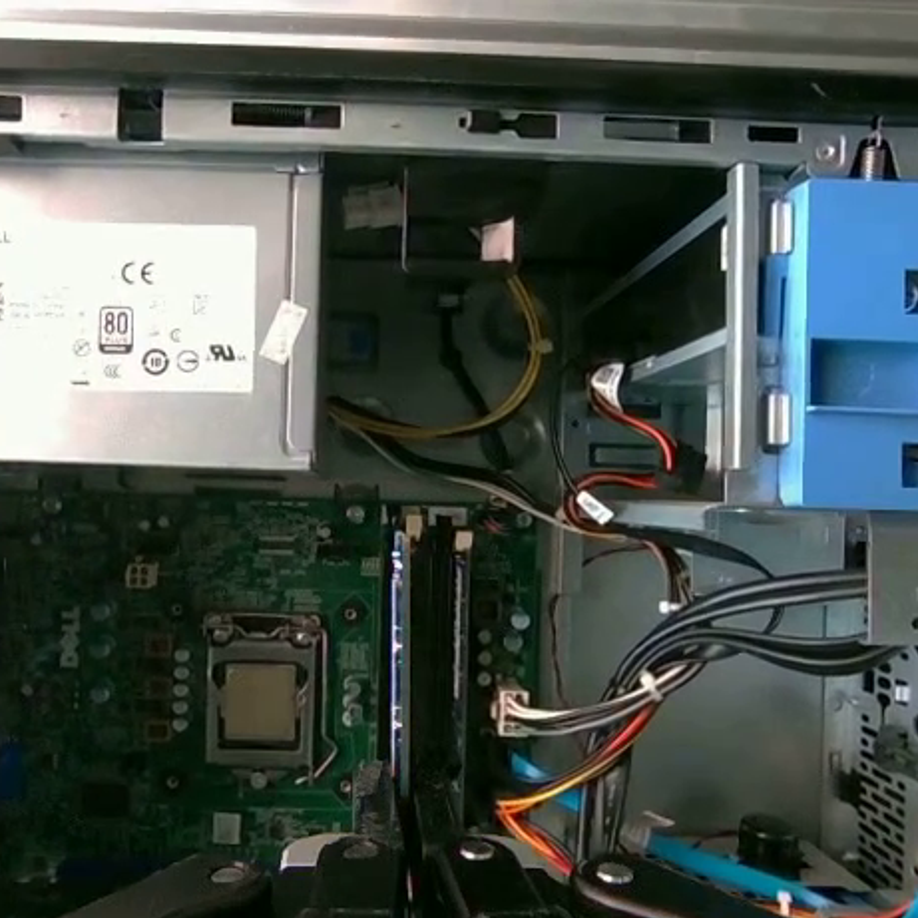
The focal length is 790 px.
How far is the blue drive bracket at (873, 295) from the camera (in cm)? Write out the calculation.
Physical size ≈ 8.0 cm
Opposite edges: (872, 508), (875, 181)
Apparent size = √((875 - 872)² + (508 - 181)²) = 327 px
Depth = focal length · physical size / apparent size = 790 · 8.0 / 327 = 19.3 cm
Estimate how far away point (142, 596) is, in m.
0.34
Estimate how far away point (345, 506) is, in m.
0.34
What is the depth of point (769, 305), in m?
0.20
